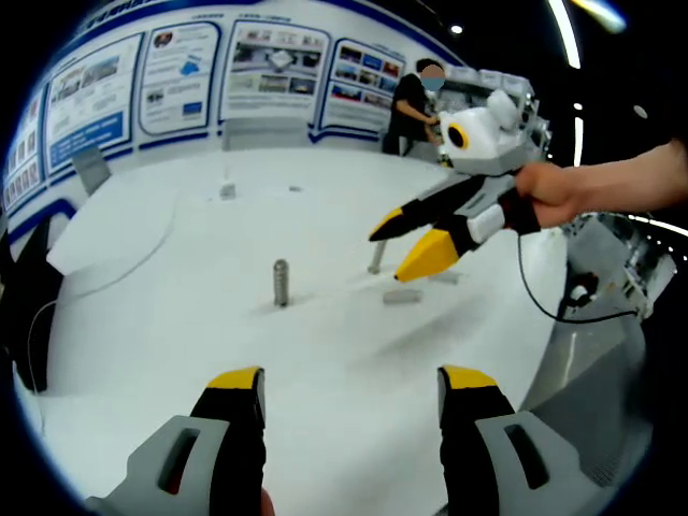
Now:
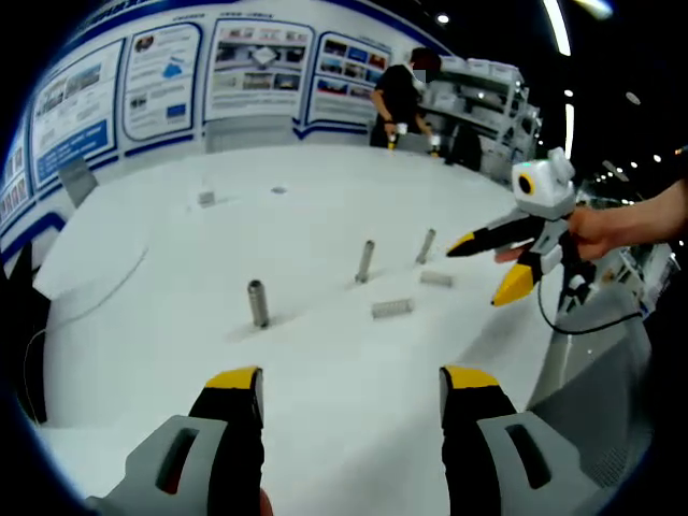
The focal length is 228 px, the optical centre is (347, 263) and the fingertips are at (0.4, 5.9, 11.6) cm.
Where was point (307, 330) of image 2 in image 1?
[324, 312]
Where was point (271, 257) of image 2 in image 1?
[289, 246]
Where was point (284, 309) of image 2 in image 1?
[303, 291]
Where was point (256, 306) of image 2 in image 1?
[279, 285]
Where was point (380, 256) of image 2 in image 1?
[390, 252]
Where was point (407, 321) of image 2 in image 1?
[416, 311]
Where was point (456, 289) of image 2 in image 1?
[461, 285]
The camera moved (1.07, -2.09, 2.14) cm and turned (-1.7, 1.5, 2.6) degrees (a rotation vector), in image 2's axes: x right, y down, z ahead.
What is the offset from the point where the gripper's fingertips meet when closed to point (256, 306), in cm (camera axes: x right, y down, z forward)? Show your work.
Same point in image 1: (279, 285)
Lens distortion: too large to triangulate
Estimated depth ≈ 19.6 cm
Right of the camera ≈ -8.4 cm
Down from the camera ≈ 4.0 cm
Offset = (right, down, depth) - fingertips = (-8.4, 4.0, 19.6) - (0.4, 5.9, 11.6) = (-8.8, -1.9, 8.0) cm
Between the fingers? no
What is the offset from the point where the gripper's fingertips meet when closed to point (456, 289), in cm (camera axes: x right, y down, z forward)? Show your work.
Same point in image 1: (461, 285)
Lens distortion: small
With the camera's turn undone = (461, 285) rotated by (1.7, -1.5, -2.6) degrees = (454, 273)
Parallax in y = 273 - 289 = -16 px
Pixels from centre = 273 - 263 = 10 px
Depth = (focal length · move down - pixels from centre · move ahead) / parallax = (228 · (-2.09) - 10 · 2.14) / (-16) = (-476.52 - 21.4) / (-16) = -497.92 / (-16) = 31.1 cm
Right of the camera ≈ 16.1 cm
Down from the camera ≈ 3.9 cm
Offset = (right, down, depth) - fingertips = (16.1, 3.9, 31.1) - (0.4, 5.9, 11.6) = (15.7, -2.0, 19.5) cm
Between the fingers? no
